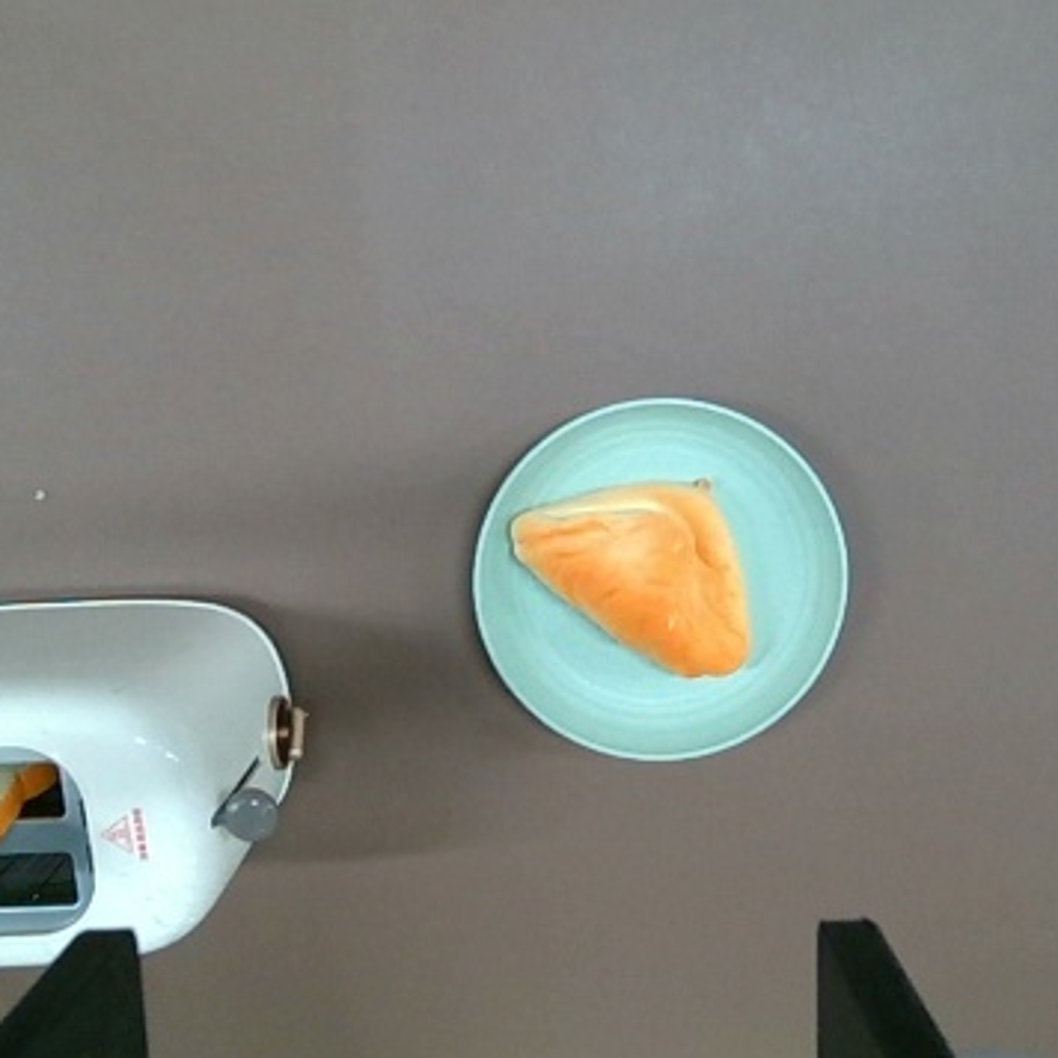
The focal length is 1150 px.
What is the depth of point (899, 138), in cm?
59.2
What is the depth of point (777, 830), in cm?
66.8
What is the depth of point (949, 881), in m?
0.67
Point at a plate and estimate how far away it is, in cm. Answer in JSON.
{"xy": [613, 699], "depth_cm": 64.5}
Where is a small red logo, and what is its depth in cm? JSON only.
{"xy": [129, 833], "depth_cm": 49.5}
